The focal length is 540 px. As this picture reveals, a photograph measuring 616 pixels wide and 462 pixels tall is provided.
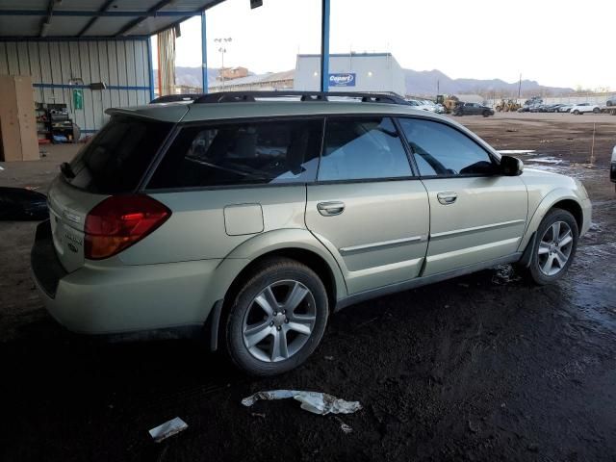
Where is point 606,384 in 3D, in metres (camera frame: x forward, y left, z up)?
(3.21, -1.77, -0.91)

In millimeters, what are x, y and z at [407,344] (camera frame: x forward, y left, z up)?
(3738, -689, -783)

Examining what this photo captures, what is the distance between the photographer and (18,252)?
5773 millimetres

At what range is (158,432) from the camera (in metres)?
2.70

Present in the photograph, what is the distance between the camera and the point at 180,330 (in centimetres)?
294

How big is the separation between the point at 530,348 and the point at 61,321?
295 centimetres

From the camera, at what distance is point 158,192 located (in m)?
2.85

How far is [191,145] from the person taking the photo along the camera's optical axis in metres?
2.99

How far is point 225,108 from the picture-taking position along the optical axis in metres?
3.21

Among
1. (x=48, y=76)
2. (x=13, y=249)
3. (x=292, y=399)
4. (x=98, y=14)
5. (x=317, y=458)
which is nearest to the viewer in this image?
(x=317, y=458)

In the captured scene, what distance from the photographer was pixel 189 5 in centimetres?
1625

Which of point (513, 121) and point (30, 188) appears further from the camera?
point (513, 121)

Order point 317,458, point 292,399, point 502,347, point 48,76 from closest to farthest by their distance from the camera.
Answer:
1. point 317,458
2. point 292,399
3. point 502,347
4. point 48,76

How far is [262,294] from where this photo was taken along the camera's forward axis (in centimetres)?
314

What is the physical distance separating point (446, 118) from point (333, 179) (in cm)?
130

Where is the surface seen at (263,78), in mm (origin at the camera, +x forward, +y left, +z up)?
(79188, 6561, 22365)

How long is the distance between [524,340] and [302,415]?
181cm

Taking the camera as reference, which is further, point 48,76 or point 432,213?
point 48,76

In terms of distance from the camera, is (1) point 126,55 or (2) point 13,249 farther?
(1) point 126,55

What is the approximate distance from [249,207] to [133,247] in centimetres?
67

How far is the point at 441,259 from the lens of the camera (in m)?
4.00

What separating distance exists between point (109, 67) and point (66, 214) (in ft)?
77.1

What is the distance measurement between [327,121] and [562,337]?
7.40 feet
